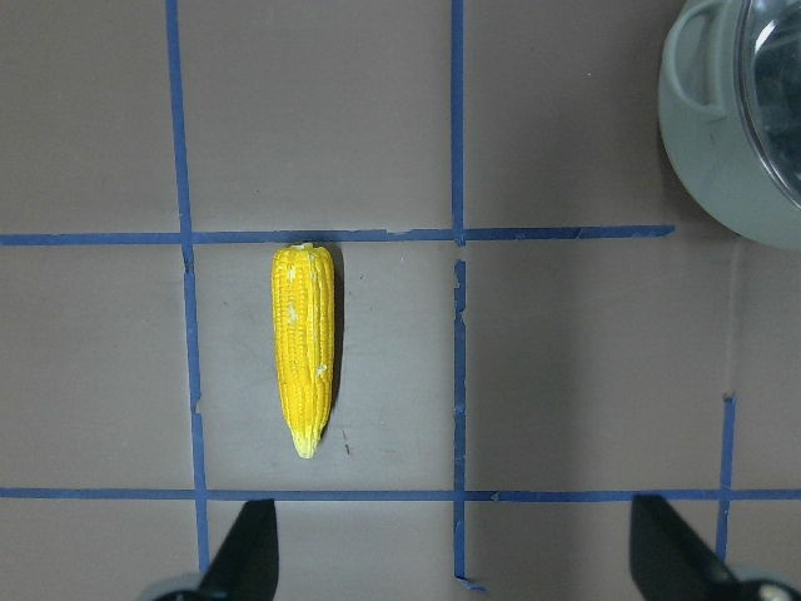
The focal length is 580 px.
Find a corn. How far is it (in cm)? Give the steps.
Position in the image: (304, 266)
Edge pixels: (302, 244), (302, 457)
Span in pixels = 457 - 244 = 213 px
Physical span ~ 18.4 cm
Distance from the camera = focal length * physical span / span in pixels = 580 * 18.4 / 213 = 50.1 cm
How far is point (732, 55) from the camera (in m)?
0.351
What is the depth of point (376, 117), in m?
0.488
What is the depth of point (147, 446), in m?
0.533
